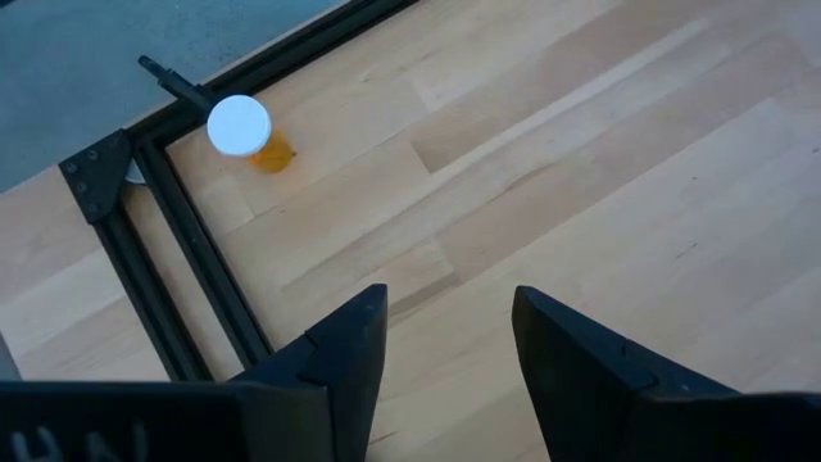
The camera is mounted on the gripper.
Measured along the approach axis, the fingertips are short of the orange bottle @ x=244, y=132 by 8.6 in.
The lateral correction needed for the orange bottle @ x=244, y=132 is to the left.
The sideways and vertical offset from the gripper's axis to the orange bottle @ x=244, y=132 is 5.4 in left and 0.9 in up.
